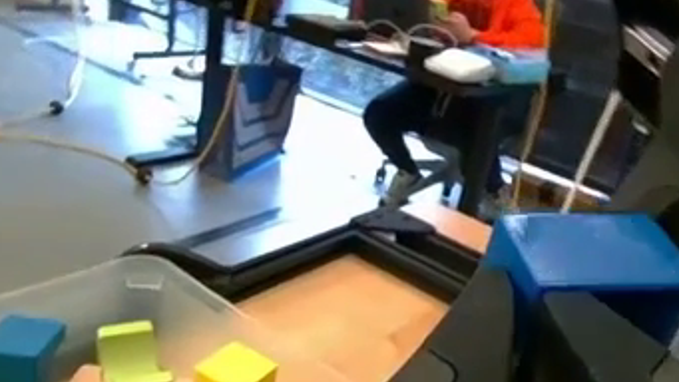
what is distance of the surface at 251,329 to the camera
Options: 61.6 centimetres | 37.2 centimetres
37.2 centimetres
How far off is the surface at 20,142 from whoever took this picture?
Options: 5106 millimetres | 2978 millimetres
2978 millimetres
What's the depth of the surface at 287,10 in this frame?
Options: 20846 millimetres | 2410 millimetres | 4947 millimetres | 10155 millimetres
2410 millimetres
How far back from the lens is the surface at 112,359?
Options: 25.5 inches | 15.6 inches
15.6 inches
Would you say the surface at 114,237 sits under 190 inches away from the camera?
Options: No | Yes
Yes
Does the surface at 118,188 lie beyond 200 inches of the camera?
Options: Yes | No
No
